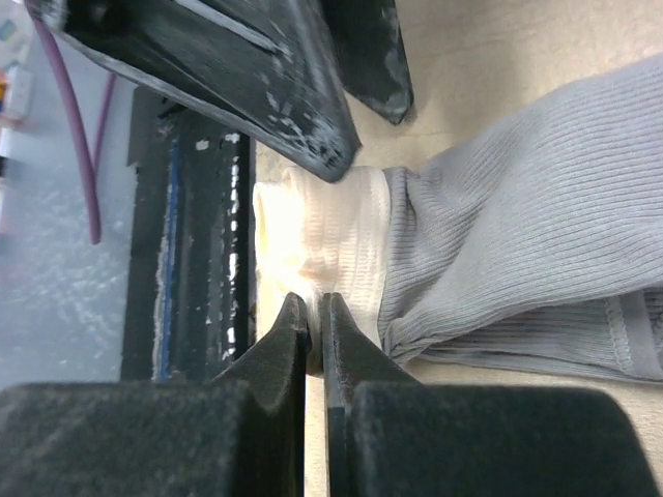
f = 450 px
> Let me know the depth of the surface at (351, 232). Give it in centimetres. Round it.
15
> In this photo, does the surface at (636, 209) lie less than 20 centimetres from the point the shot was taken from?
Yes
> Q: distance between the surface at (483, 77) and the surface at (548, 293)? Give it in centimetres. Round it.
9
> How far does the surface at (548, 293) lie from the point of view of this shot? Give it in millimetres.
111
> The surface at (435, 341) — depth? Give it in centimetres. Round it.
14
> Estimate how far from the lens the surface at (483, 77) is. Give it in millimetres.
161
